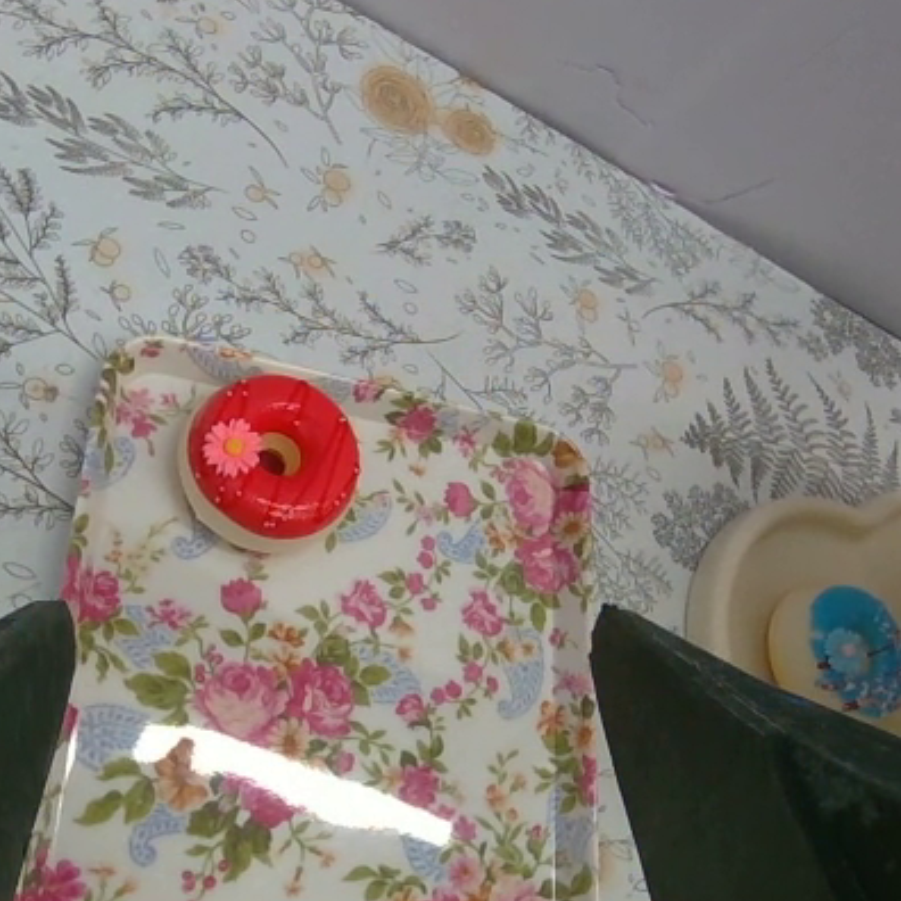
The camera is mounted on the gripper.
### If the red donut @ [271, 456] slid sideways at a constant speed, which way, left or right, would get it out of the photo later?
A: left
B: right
B

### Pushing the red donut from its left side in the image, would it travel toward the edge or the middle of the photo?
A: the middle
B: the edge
A

